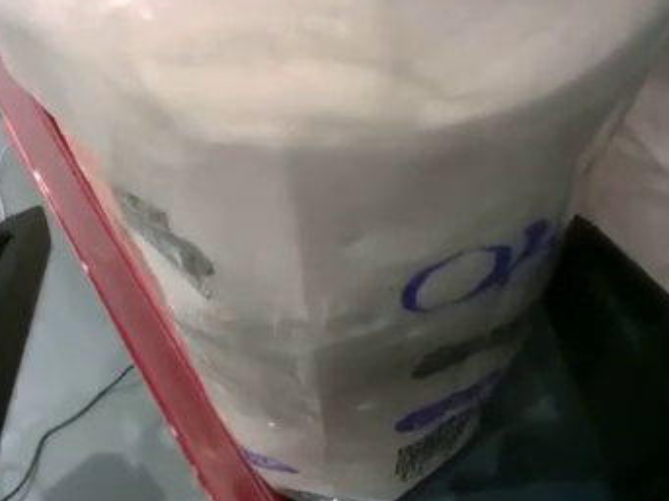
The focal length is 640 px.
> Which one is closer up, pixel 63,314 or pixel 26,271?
Pixel 26,271, it seems.
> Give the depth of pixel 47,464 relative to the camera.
It's about 42.2 inches away.
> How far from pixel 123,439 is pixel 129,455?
My estimate is 1.2 inches.
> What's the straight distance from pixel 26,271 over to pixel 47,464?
About 44.7 inches.
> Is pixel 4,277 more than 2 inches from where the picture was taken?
Yes.
